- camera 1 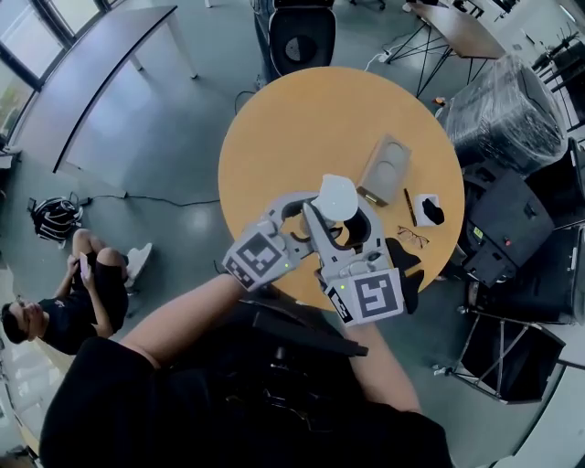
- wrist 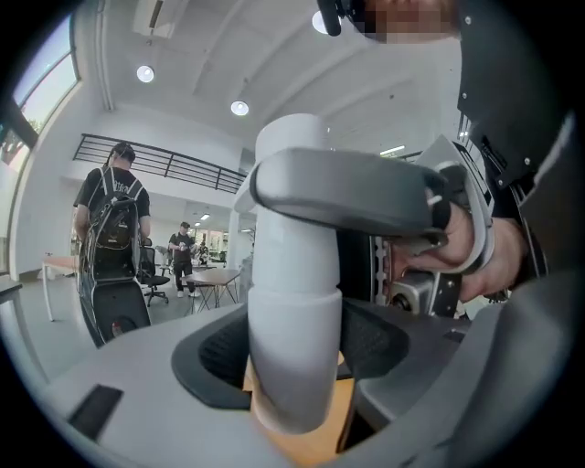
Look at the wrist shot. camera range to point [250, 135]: 6.30 meters.
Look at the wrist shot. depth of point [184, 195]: 4.23 meters.
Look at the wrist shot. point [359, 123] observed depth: 5.62 meters.
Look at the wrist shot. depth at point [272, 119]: 6.06 meters.
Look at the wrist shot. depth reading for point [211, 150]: 5.08 meters.
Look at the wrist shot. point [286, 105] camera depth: 5.22 meters.
